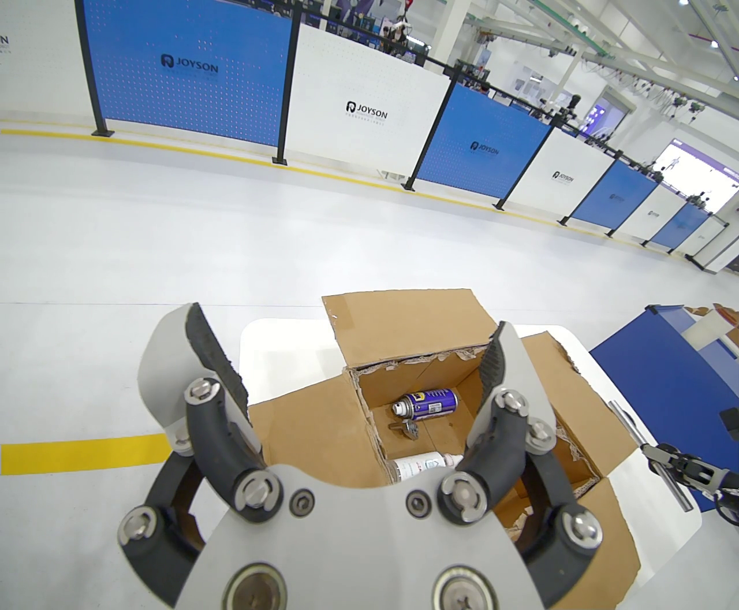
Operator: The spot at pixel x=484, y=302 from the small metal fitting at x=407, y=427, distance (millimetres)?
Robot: 1919 millimetres
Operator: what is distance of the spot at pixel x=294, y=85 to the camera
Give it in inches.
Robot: 88.4 inches
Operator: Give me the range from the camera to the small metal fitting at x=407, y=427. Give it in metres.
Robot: 0.460 metres
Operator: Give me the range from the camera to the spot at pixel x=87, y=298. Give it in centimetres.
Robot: 116.9 centimetres
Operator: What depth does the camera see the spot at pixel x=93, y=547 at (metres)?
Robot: 0.683 metres
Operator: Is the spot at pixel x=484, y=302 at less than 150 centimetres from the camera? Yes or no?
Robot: no
